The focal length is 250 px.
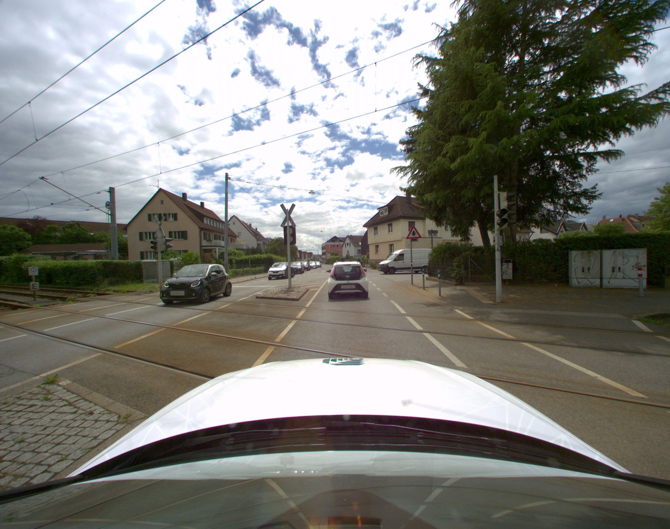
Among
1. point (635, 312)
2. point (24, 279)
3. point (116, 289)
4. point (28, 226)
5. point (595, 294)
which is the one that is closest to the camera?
point (635, 312)

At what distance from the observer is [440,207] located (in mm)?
12286

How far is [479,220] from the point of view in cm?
1444

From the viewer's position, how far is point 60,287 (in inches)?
761

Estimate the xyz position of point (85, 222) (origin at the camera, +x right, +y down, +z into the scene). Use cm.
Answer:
(-5734, -900, 5656)

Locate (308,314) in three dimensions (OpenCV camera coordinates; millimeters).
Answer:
(-925, 1487, 7353)

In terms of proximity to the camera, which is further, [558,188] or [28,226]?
[28,226]

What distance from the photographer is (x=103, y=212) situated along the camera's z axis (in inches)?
719

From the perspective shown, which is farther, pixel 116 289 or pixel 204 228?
pixel 204 228

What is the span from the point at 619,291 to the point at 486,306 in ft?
17.0

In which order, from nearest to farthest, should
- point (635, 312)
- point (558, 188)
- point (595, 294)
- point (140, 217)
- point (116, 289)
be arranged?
point (635, 312) < point (595, 294) < point (558, 188) < point (116, 289) < point (140, 217)

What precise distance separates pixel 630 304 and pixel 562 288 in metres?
2.71

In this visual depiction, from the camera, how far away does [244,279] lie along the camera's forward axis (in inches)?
937

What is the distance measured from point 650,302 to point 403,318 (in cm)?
699

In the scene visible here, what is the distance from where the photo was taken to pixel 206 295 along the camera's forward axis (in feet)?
32.5

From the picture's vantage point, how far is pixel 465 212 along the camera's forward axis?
48.4 ft

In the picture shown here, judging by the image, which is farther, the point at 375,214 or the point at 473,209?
the point at 375,214

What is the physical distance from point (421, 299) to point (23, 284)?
34.1m

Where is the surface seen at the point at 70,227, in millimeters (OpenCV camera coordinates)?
(-52107, -6732, 48622)

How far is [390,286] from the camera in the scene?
14.0m

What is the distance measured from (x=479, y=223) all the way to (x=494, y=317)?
9640 millimetres

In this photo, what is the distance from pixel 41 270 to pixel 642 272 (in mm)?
36676

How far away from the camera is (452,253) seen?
12694 millimetres
